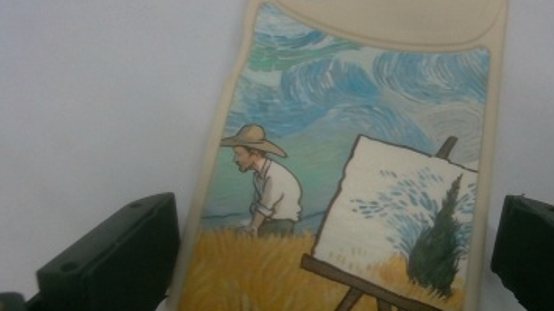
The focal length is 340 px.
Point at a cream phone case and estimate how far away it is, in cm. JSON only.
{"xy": [328, 272], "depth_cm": 8.8}
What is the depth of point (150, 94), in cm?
11.3
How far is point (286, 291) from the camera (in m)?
0.086
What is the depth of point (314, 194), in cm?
9.2
